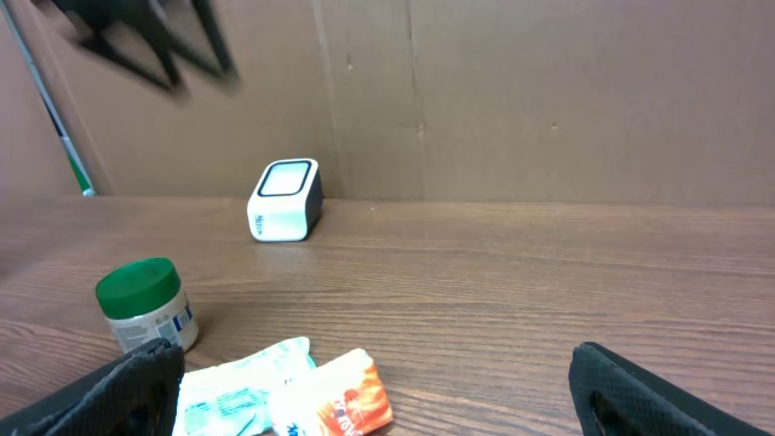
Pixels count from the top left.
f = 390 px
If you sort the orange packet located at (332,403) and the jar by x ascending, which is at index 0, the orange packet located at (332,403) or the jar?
the jar
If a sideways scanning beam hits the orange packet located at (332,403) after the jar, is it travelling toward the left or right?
right
